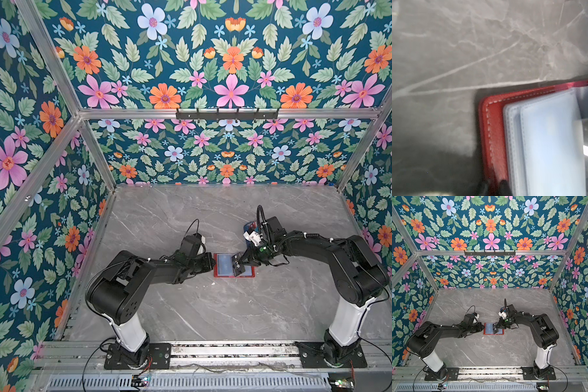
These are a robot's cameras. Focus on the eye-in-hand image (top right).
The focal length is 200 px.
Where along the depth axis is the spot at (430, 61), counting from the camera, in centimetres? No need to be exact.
It's about 8 centimetres away.
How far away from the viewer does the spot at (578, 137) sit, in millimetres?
Its depth is about 132 millimetres.
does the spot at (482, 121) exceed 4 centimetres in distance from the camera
yes
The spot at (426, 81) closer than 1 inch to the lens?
no
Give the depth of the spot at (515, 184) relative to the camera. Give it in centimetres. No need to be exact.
Close to 10 centimetres.
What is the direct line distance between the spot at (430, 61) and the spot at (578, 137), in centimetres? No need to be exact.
Approximately 11 centimetres.
